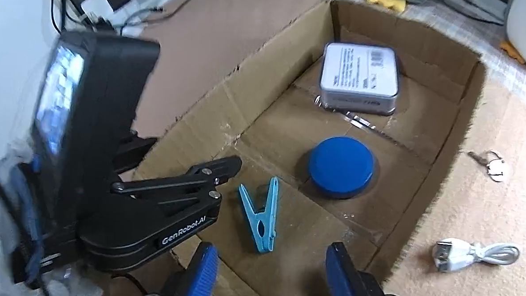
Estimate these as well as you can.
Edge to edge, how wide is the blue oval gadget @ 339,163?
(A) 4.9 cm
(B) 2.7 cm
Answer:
A
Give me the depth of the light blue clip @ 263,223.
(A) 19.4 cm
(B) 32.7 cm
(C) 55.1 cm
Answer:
A
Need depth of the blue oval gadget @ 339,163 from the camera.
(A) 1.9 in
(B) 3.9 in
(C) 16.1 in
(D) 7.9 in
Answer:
D
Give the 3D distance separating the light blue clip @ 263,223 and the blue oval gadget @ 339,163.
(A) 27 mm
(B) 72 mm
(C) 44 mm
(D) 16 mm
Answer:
B
